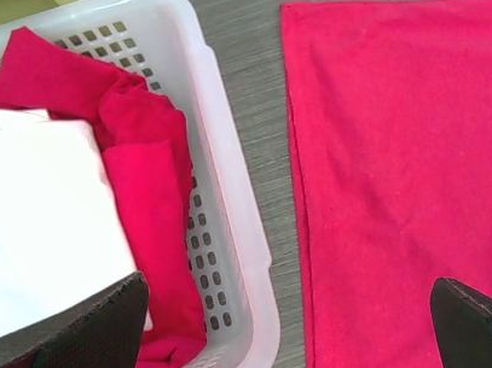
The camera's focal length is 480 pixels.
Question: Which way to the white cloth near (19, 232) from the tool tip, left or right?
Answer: left

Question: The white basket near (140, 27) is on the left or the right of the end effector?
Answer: left

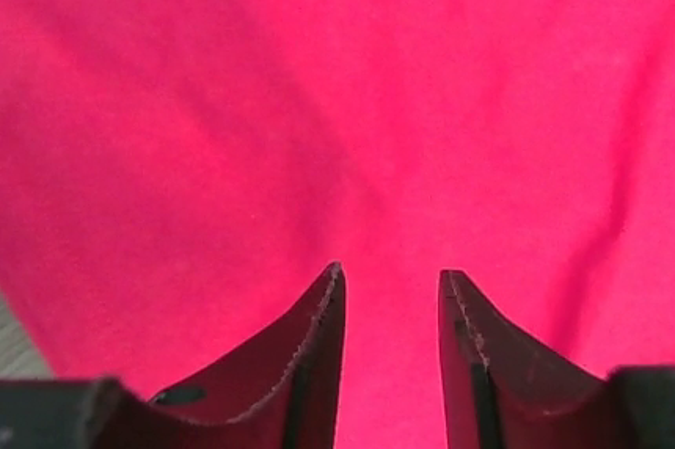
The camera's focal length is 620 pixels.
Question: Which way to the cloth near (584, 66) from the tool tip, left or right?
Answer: right

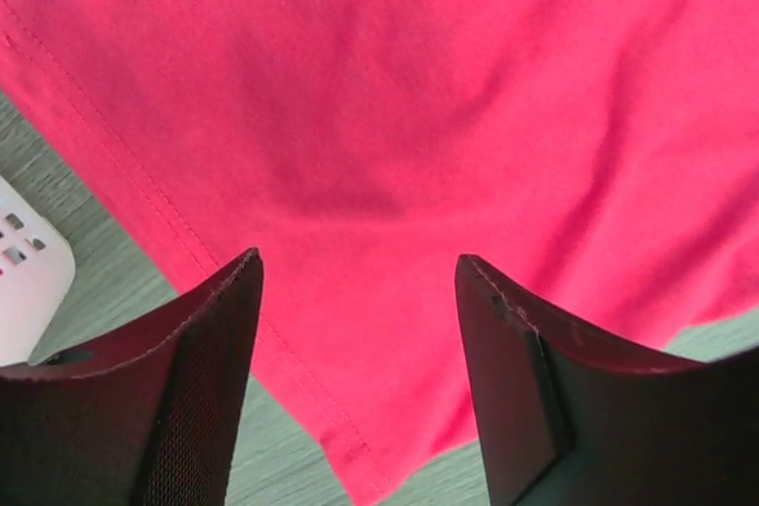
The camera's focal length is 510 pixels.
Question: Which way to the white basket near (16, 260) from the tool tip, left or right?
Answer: left

